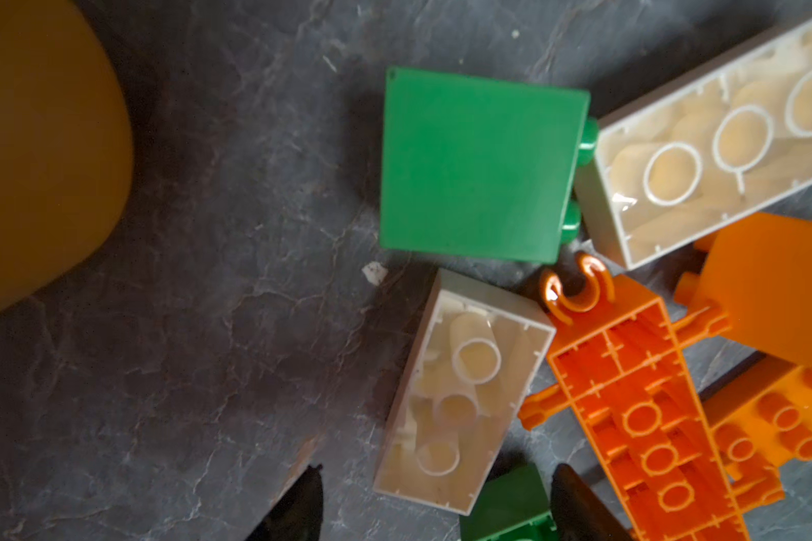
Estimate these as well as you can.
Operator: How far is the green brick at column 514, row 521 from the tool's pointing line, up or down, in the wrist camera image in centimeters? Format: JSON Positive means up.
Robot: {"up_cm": -2.6}
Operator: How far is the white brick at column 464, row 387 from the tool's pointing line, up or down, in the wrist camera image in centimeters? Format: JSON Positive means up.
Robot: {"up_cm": 2.2}
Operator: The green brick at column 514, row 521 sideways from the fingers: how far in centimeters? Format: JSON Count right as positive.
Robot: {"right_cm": 2.5}
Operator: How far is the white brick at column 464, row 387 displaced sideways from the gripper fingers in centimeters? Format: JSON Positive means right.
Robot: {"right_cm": 0.7}
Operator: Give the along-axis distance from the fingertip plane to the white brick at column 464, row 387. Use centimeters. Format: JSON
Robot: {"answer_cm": 1.1}
